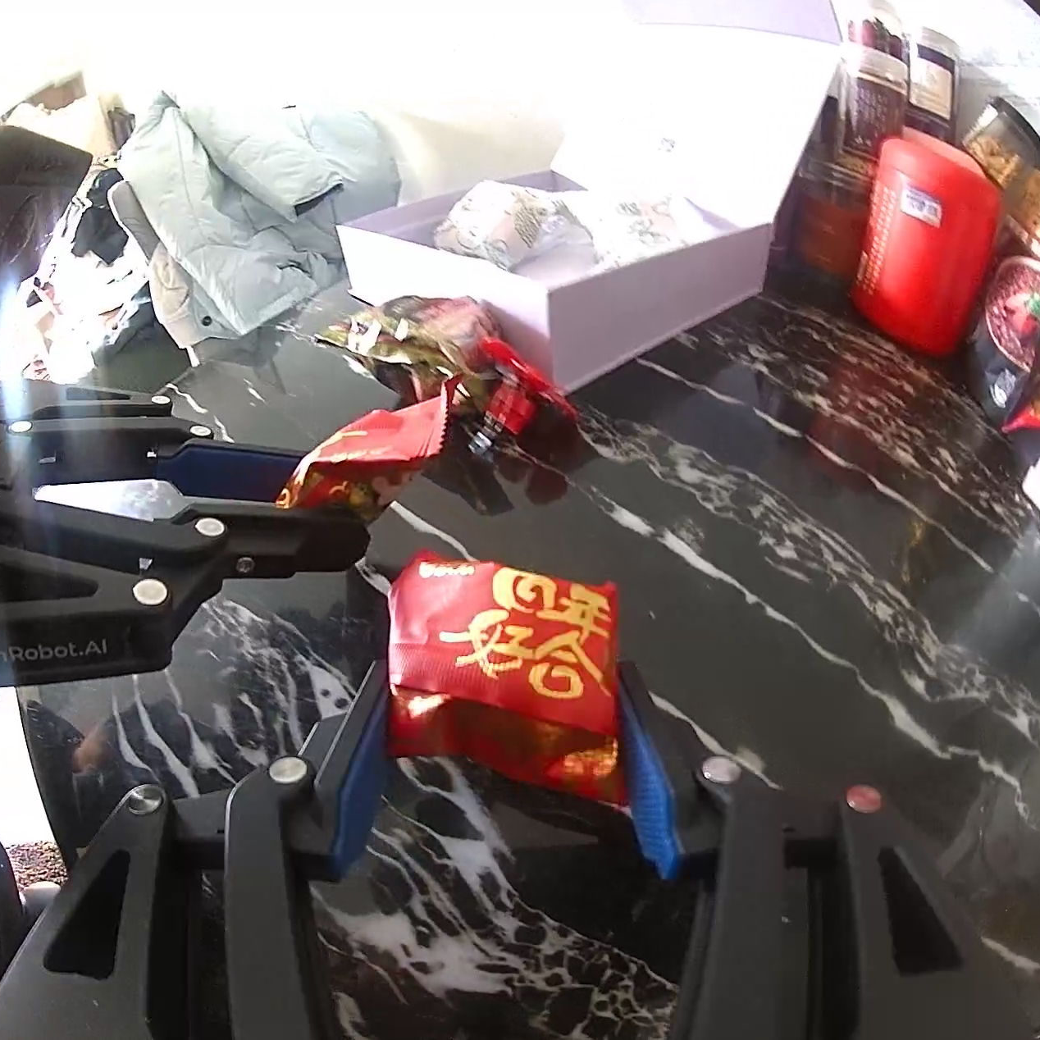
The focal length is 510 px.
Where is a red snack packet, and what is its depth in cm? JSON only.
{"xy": [499, 656], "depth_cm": 9.6}
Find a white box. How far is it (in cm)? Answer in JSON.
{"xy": [722, 145], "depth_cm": 27.5}
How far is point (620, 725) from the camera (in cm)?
9.6
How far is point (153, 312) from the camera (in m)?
0.744
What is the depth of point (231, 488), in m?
0.146
